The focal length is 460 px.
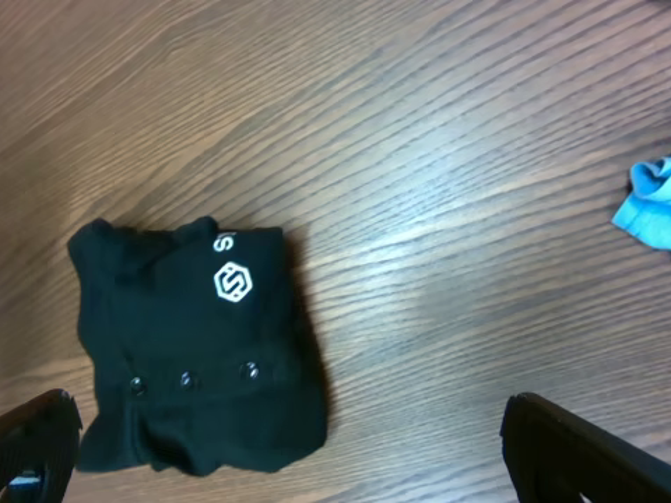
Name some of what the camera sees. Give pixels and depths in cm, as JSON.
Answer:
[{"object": "garment", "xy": [294, 454], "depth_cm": 30.2}]

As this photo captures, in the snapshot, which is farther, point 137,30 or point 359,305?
point 137,30

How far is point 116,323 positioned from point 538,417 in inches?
11.01

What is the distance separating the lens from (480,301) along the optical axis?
0.305 metres

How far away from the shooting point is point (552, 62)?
0.290 metres

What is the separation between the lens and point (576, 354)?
0.958 ft

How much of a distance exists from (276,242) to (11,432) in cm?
23.0

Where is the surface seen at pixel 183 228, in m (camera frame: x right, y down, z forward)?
(-0.105, -0.016, 0.305)

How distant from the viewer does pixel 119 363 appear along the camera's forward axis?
30.6 centimetres

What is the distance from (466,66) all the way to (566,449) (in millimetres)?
275

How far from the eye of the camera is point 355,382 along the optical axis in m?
0.329

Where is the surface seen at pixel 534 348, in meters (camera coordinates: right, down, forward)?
(0.124, 0.061, 0.298)

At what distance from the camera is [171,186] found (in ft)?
1.192

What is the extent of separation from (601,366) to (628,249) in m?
0.072

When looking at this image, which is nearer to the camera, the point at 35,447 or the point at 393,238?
the point at 35,447

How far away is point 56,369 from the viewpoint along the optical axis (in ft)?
1.323

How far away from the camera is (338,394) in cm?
33.2

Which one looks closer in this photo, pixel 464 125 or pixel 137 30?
pixel 464 125
